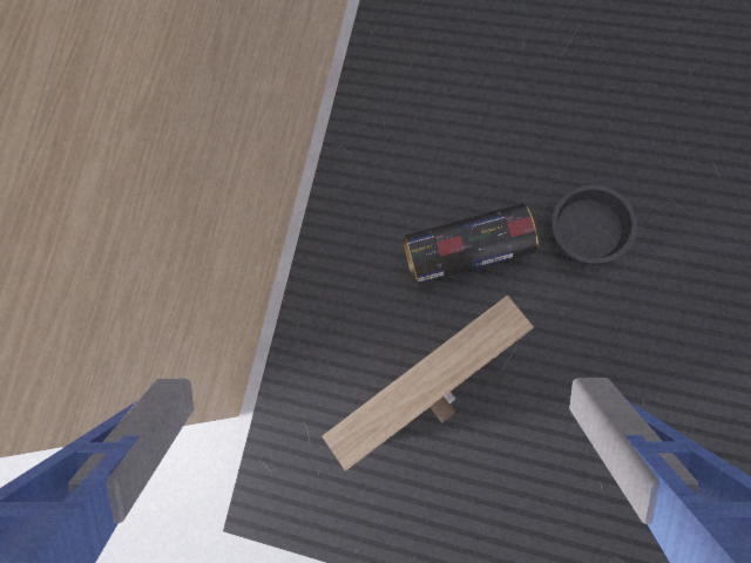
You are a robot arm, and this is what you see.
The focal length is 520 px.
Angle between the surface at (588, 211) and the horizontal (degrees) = 0
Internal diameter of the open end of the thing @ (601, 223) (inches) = 3
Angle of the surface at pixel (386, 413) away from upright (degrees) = 90
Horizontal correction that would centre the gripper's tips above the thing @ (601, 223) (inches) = 9
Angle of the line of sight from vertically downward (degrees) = 13
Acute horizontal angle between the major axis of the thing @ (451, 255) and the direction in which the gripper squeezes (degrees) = 14
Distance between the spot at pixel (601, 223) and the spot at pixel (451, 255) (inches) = 7
